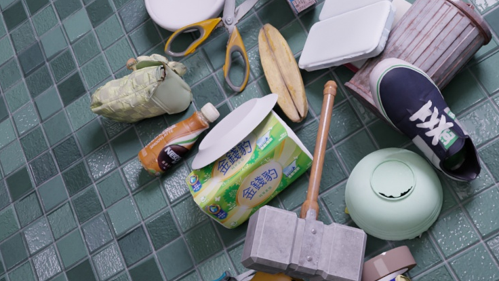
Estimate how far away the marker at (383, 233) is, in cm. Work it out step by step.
Edges: (344, 211), (420, 235)
Real size parallel to the image plane ~ 12.7 cm
Size in the image = sqrt((420 - 344)**2 + (235 - 211)**2) = 80 px
Focal length ~ 620 px
Depth = focal length * real size / size in the image = 620 * 12.7 / 80 = 98.4 cm
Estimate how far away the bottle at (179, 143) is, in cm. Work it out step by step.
Edges: (144, 169), (216, 108)
Real size parallel to the image plane ~ 17.2 cm
Size in the image = sqrt((216 - 144)**2 + (169 - 108)**2) = 94 px
Depth = focal length * real size / size in the image = 620 * 17.2 / 94 = 113.4 cm
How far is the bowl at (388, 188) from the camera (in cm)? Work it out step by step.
Edges: (344, 194), (443, 194)
Real size parallel to the image plane ~ 15.1 cm
Size in the image = 443 - 344 = 99 px
Depth = focal length * real size / size in the image = 620 * 15.1 / 99 = 94.6 cm
